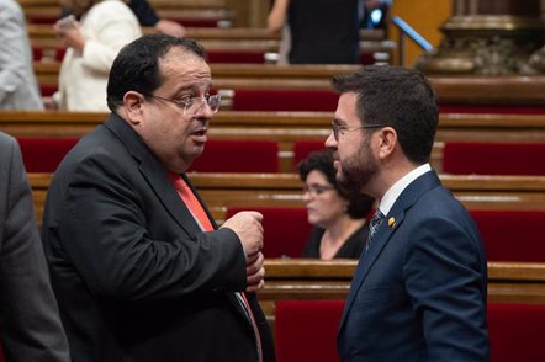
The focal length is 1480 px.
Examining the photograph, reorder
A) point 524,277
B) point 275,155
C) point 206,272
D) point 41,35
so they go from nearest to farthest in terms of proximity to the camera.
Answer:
point 206,272 < point 524,277 < point 275,155 < point 41,35

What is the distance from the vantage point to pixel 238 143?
219 inches

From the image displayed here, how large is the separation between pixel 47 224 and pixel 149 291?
263 millimetres

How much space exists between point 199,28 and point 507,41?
2.84 m

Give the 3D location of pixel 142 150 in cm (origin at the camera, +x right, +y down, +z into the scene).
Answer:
(-24, -5, 268)

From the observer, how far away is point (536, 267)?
367 centimetres

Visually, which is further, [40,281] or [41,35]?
[41,35]

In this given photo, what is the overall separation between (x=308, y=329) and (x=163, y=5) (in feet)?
23.3

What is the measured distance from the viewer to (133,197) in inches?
103

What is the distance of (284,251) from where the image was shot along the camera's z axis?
473 cm

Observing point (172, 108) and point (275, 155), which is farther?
point (275, 155)

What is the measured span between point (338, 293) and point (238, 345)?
105 cm

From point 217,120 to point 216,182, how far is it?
3.32 feet

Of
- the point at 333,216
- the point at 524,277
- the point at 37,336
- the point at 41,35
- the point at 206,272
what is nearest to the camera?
the point at 37,336

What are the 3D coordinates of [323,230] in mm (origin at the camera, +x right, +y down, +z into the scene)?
(155, 151, 4498)

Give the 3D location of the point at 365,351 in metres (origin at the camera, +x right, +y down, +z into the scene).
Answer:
(0.15, 0.28, 2.43)

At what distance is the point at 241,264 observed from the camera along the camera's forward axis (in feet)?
8.53

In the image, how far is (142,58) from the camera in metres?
2.72

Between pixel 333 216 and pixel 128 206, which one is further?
pixel 333 216

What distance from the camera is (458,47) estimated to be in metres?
7.15

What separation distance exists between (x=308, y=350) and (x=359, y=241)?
2.56 feet

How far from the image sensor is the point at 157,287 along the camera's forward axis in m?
2.52

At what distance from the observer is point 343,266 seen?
145 inches
